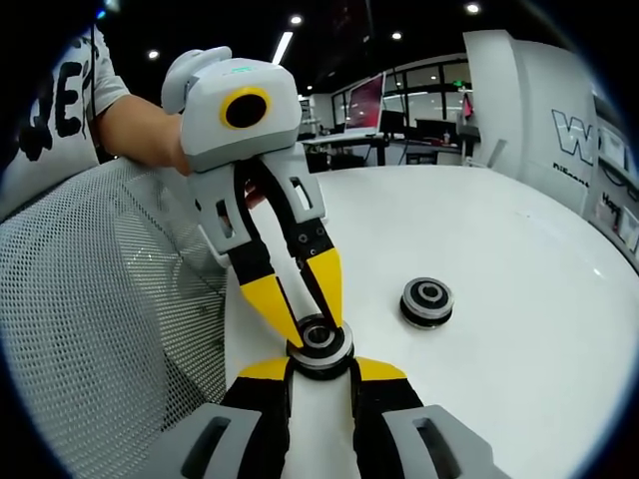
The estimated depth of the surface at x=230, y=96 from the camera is 69 millimeters.
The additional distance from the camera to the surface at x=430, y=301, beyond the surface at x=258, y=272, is 23 millimeters.
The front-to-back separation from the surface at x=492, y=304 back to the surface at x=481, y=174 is 519 millimeters.
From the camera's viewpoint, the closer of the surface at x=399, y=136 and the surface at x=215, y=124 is the surface at x=215, y=124.
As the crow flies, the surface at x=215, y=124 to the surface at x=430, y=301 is 171 millimeters.
